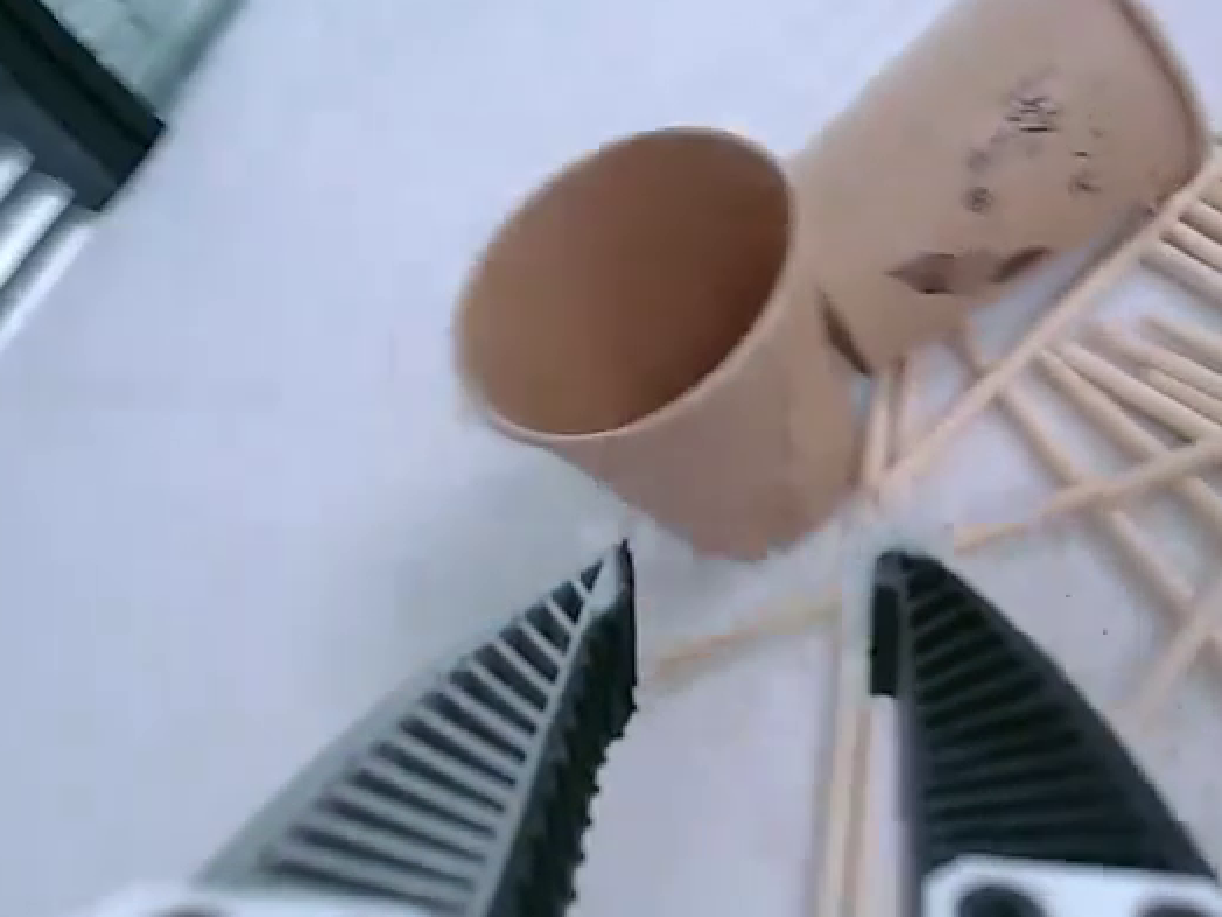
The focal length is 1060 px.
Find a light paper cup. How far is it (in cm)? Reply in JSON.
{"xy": [649, 339], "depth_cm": 22.2}
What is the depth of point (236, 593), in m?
0.272
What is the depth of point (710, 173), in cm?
19.2
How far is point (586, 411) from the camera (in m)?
0.211
